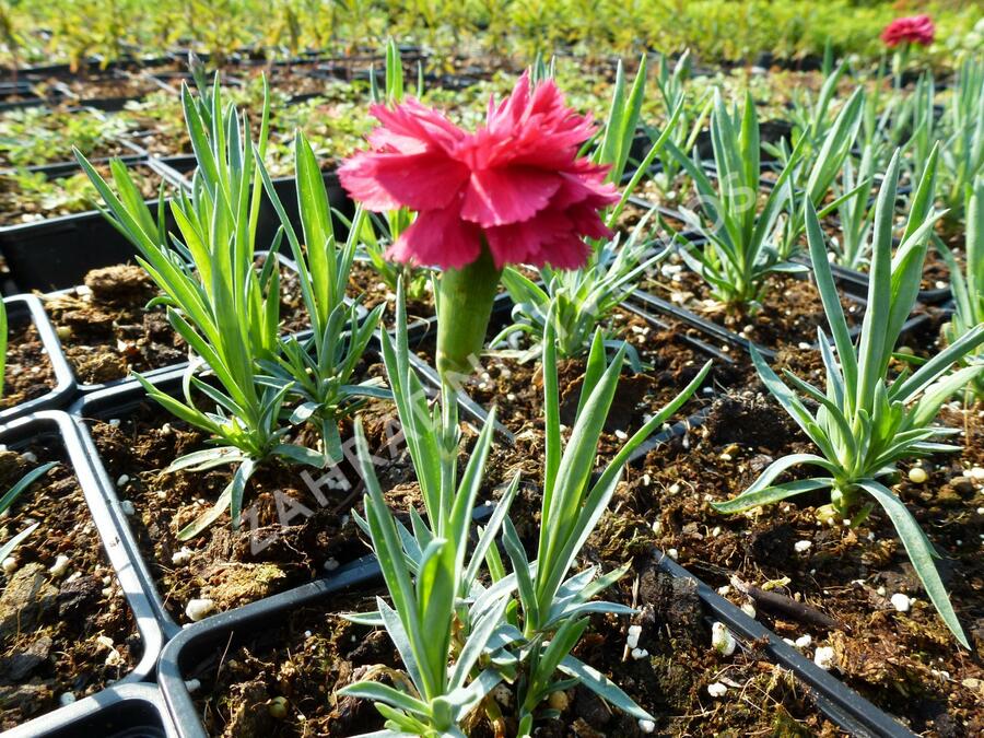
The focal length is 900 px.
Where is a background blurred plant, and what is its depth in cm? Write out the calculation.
Position in the image: (737, 211)
Endpoints: (737, 309), (746, 95)
Size in pixels = √((746 - 737)² + (309 - 95)²) = 214 px
Actual size ≈ 10.0 cm
Distance = focal length × actual size / size in pixels = 900 × 10.0 / 214 = 42.1 cm
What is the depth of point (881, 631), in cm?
28.0
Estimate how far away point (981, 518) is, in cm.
32.0
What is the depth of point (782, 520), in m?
0.31
